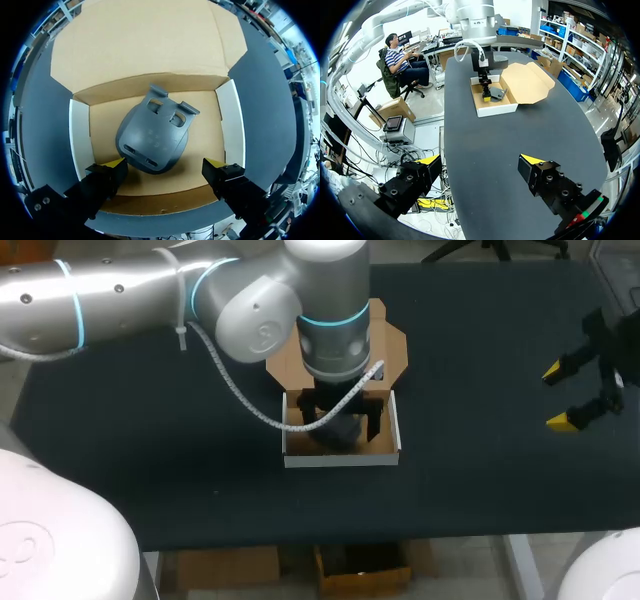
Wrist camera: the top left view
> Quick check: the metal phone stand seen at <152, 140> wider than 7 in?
nope
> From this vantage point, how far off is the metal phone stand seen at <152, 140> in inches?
roughly 4.5 in
